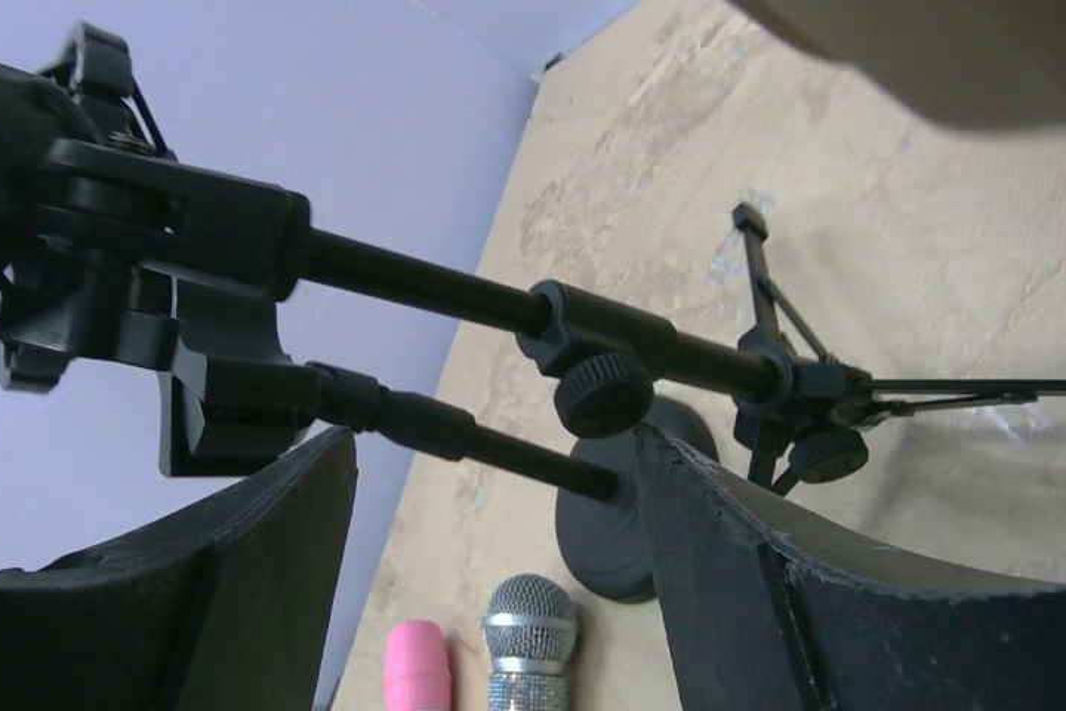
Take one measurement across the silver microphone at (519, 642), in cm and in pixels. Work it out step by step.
True size ≈ 4.5 cm
Opposite edges: (486, 642), (575, 642)
Apparent size = 575 − 486 = 89 px
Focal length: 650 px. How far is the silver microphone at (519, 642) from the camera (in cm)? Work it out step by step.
Distance = focal length × true size ÷ apparent size = 650 × 4.5 ÷ 89 = 32.9 cm
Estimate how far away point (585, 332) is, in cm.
17.2
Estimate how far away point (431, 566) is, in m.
0.523
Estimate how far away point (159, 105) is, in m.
0.589
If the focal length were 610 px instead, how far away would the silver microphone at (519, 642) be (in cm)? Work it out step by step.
Distance = focal length × true size ÷ apparent size = 610 × 4.5 ÷ 89 = 30.8 cm
